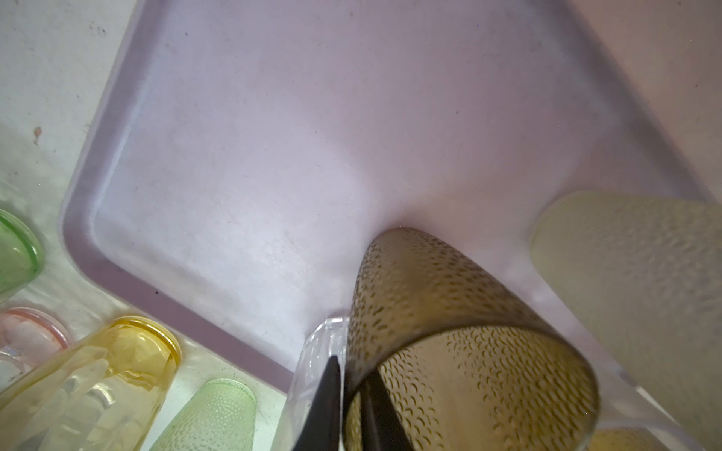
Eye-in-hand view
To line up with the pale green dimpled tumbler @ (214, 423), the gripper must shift left.
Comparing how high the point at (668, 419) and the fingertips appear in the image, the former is lower.
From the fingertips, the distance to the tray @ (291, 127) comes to 11.5 centimetres.
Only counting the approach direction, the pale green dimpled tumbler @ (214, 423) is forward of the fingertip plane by 3.6 centimetres.
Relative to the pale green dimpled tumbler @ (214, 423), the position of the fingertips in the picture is higher.
